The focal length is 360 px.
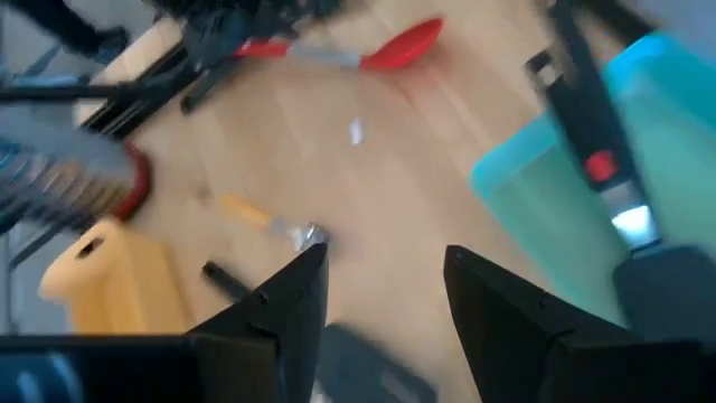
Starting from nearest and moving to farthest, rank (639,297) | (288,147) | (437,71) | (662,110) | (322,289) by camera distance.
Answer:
(322,289), (639,297), (662,110), (437,71), (288,147)

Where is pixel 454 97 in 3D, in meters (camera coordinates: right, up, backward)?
(0.109, 0.112, -0.401)

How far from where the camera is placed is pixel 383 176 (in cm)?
40.8

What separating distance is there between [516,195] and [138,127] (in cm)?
59.1

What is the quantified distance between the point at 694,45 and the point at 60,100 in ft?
2.452

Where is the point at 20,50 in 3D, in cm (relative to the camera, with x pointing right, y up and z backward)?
(-194.6, 85.9, -209.0)

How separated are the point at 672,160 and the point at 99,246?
638mm

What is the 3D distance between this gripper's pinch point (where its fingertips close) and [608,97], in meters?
0.261

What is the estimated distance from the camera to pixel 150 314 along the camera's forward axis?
39.5 centimetres

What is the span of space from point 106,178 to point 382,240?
0.394 metres

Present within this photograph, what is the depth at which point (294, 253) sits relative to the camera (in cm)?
42.3

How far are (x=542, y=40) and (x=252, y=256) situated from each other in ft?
1.334

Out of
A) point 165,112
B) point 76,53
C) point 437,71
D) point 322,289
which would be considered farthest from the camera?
point 76,53

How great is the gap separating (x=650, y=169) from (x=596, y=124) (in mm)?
91

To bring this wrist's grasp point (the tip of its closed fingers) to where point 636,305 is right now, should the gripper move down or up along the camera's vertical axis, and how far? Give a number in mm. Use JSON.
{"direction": "down", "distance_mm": 63}

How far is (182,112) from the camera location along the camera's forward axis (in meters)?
0.563

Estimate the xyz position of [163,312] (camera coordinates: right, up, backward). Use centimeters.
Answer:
(-22.2, -13.1, -41.6)

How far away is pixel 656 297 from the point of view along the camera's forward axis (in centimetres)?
27.2

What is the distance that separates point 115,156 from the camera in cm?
51.9

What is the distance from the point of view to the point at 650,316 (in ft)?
0.888

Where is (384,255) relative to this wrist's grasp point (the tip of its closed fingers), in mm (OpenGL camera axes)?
(19, -41, -273)

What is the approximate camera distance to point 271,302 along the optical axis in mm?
68

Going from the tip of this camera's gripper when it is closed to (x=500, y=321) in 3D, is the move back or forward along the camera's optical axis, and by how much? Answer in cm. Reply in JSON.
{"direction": "back", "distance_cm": 3.5}

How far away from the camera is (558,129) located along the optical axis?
287 millimetres

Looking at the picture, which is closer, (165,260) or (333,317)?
(333,317)

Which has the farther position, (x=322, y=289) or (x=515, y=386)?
(x=322, y=289)
